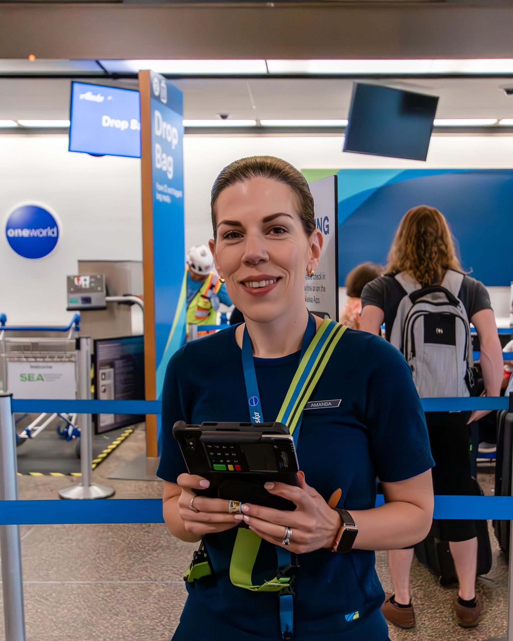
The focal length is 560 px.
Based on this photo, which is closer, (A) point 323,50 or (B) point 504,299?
(A) point 323,50

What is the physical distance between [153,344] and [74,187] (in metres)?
4.60

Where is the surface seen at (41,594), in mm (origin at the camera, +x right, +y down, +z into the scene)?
(-1084, 1383, 2818)

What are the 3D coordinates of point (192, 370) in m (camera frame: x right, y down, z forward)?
(-0.12, 0.10, 1.08)

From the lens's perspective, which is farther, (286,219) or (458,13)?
(458,13)

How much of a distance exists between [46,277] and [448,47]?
20.0 ft

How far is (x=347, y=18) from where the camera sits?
4.51m

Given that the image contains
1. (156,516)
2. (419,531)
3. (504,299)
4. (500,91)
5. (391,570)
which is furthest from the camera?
(504,299)

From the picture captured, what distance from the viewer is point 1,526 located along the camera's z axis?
6.15 feet

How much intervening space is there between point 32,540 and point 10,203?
6.13 meters

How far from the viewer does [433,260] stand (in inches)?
100

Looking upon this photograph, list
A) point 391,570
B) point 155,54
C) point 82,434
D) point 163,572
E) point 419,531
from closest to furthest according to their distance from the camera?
point 419,531 < point 391,570 < point 163,572 < point 82,434 < point 155,54

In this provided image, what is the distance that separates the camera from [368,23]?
4605mm

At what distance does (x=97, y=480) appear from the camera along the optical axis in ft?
14.6

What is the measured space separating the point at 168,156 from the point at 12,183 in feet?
14.8

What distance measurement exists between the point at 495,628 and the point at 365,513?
206cm

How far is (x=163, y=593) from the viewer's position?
9.24 ft

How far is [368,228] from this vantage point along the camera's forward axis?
791 centimetres

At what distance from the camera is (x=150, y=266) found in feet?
14.6

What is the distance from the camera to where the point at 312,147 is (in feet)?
26.3

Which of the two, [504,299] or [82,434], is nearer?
[82,434]

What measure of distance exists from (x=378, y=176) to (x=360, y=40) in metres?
3.31

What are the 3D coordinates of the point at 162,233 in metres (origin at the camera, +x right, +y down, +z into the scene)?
(-0.78, -0.73, 4.66)
